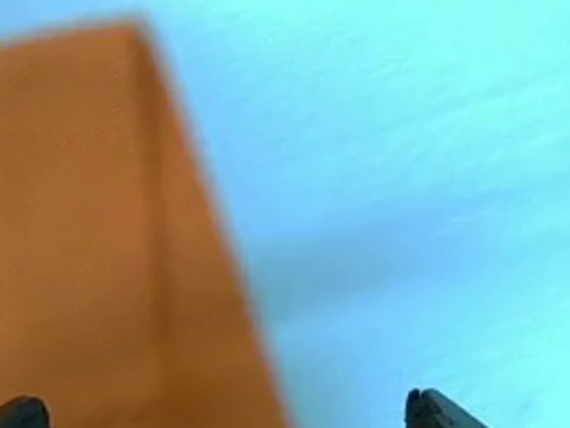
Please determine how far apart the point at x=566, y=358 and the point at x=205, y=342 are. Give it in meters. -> About 0.09 m.
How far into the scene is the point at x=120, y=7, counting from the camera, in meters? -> About 0.20 m.
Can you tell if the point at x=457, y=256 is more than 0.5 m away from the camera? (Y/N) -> N.
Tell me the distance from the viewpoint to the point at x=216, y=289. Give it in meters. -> About 0.21 m.
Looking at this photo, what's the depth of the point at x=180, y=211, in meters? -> About 0.21 m.
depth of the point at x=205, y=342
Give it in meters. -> About 0.21 m.
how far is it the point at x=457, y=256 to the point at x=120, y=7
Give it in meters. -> About 0.10 m.
